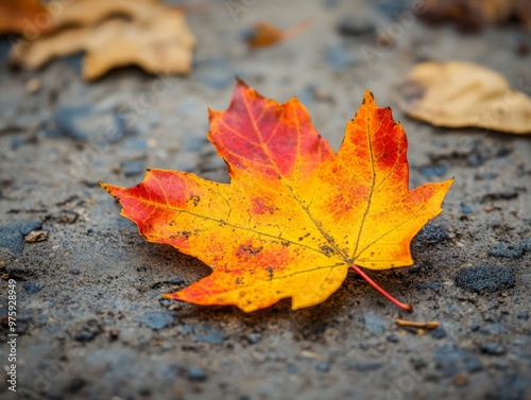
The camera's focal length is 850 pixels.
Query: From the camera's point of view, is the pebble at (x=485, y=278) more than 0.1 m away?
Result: Yes.
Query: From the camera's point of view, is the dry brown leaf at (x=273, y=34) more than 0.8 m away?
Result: No.
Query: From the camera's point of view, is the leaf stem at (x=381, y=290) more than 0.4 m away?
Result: No.
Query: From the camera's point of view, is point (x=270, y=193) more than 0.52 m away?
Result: No.
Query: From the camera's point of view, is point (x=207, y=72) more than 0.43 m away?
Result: No.
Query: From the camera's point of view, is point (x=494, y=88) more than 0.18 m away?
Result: Yes.
